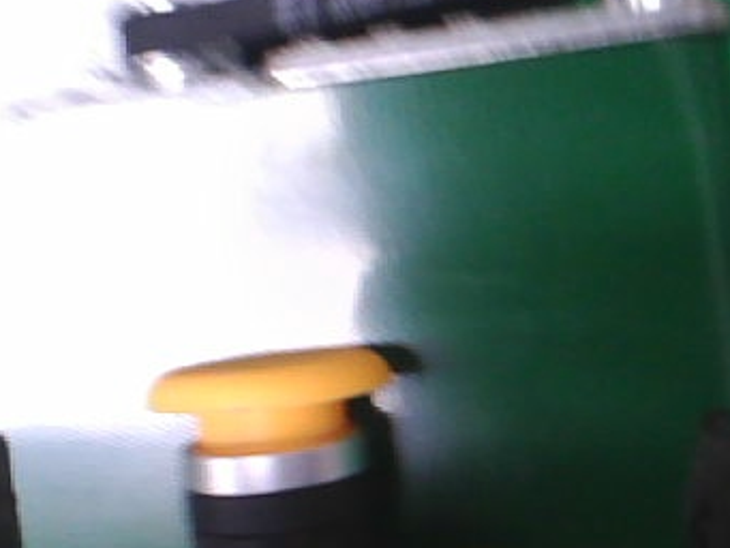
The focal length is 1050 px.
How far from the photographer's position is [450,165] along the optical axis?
0.618 feet

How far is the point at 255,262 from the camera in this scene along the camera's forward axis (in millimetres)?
191

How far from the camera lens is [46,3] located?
26.5cm

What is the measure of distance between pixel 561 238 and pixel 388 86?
4.1cm

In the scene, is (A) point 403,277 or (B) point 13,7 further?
(B) point 13,7

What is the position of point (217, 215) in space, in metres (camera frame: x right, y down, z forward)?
(-0.027, -0.011, 0.192)

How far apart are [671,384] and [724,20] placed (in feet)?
0.212

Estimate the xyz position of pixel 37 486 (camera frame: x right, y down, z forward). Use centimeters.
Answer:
(-5.9, 3.8, 19.3)

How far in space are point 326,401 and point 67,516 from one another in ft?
0.182

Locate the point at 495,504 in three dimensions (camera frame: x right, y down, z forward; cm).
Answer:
(2.3, 4.0, 18.6)

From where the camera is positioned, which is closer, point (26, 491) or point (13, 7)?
point (26, 491)

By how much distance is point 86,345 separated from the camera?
0.633 feet

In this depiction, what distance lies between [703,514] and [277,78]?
11.2 cm

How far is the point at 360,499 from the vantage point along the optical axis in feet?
0.574

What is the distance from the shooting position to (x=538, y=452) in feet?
0.610

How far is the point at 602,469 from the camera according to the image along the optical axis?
18.5cm

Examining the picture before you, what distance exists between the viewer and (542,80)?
0.187 meters

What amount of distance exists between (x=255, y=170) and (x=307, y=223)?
0.014m

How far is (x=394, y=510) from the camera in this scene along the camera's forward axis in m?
0.188

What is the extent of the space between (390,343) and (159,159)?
5.4 centimetres

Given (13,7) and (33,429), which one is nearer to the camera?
(33,429)
